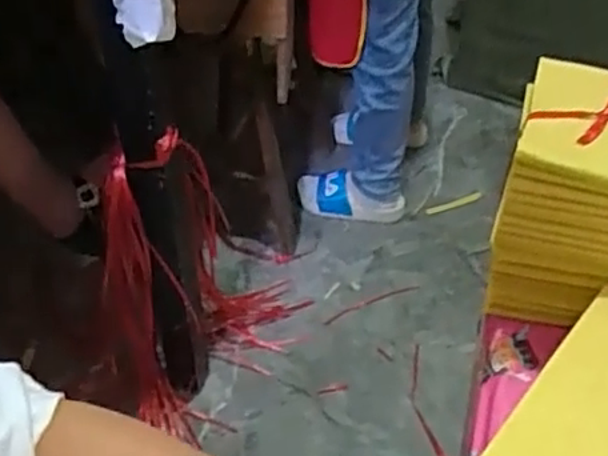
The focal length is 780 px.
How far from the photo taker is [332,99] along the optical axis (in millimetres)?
1760

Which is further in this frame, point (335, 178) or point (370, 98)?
point (335, 178)

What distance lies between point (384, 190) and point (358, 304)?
0.854ft

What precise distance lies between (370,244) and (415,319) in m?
0.23

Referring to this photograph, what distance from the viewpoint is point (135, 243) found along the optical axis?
3.764 ft

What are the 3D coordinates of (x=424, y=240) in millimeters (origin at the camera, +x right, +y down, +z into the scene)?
(252, 26, 1631)

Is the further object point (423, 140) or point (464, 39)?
point (464, 39)

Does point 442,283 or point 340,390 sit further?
point 442,283

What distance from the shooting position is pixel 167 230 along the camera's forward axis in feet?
4.64

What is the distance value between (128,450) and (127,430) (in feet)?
0.04

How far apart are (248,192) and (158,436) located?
1375mm

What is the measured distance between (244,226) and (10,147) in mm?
653

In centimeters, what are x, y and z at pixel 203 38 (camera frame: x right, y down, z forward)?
(-16.9, -32.0, 132.8)

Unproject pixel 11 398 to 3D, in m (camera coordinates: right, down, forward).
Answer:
(-0.117, 0.068, 0.319)

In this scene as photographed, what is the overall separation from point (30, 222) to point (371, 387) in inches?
24.67

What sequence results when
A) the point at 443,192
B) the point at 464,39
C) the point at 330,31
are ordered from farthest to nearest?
the point at 464,39 → the point at 443,192 → the point at 330,31

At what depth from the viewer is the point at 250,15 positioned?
50.26 inches

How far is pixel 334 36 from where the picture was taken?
136.0cm

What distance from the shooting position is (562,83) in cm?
50.8

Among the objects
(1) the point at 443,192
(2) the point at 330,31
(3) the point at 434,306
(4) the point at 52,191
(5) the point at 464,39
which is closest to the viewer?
(4) the point at 52,191

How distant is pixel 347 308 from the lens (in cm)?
148.8

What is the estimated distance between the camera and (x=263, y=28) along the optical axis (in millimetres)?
1308

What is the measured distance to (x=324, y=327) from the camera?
1467 millimetres
